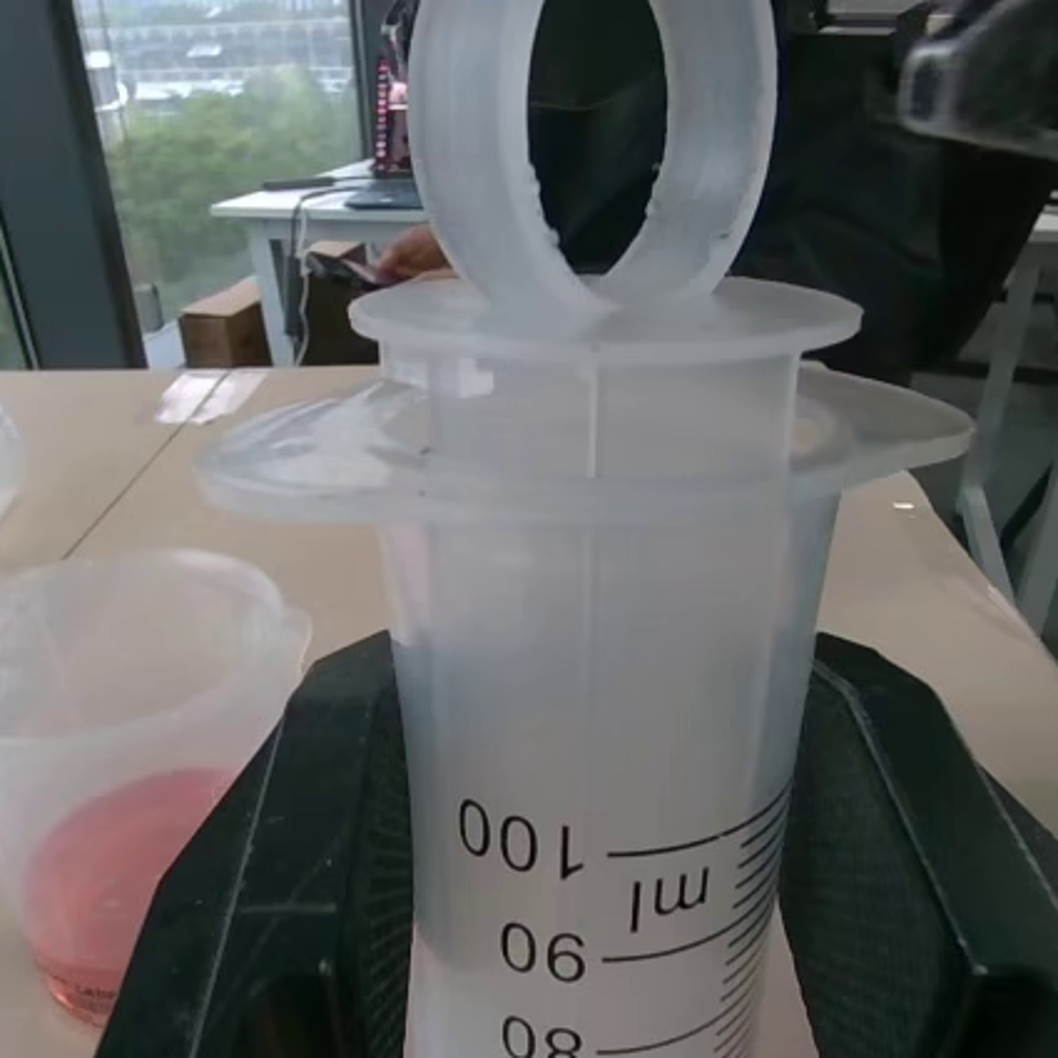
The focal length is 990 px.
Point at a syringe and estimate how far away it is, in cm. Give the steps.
Location: (596, 748)
Opposite edges: (201, 470), (810, 667)
Apparent span = sqrt((810 - 201)^2 + (667 - 470)^2) = 640 px
True span ≈ 4.9 cm
Distance = focal length * true span / apparent span = 990 * 4.9 / 640 = 7.6 cm
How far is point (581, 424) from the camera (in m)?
0.07
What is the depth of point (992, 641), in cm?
34.6
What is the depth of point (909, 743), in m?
0.07
